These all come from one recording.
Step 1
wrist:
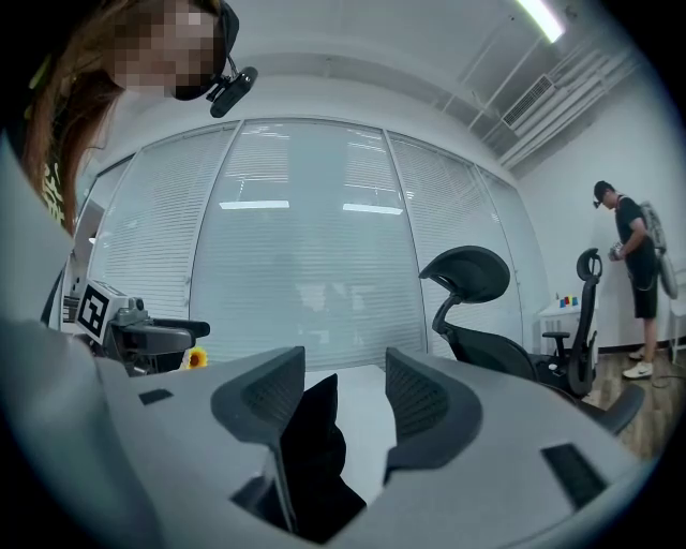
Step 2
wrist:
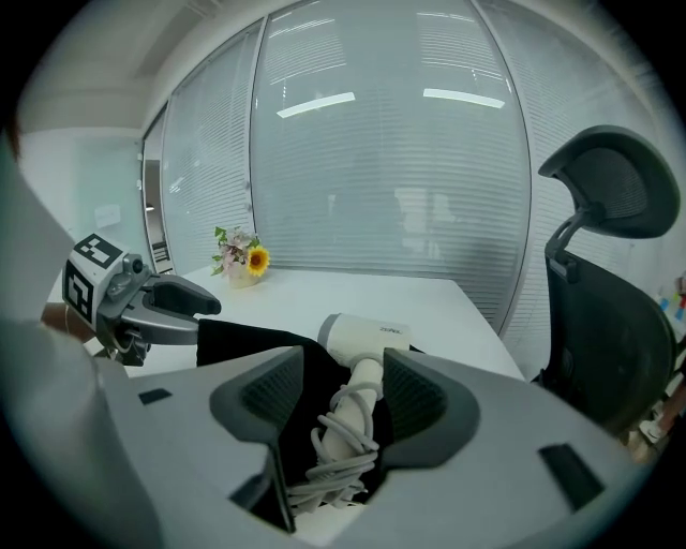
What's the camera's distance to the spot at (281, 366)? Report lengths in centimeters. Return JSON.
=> {"value_cm": 7.6}
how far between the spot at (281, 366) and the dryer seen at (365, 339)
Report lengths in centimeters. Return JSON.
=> {"value_cm": 12.5}
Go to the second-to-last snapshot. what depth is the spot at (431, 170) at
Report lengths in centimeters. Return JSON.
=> {"value_cm": 103.7}
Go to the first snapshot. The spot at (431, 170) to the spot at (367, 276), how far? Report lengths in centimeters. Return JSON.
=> {"value_cm": 102.6}
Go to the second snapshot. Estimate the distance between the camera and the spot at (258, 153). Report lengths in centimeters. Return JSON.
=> {"value_cm": 53.3}
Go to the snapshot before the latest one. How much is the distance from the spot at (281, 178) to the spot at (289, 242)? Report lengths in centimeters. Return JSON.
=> {"value_cm": 37.9}
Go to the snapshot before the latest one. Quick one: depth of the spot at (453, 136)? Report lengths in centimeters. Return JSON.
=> {"value_cm": 130.5}
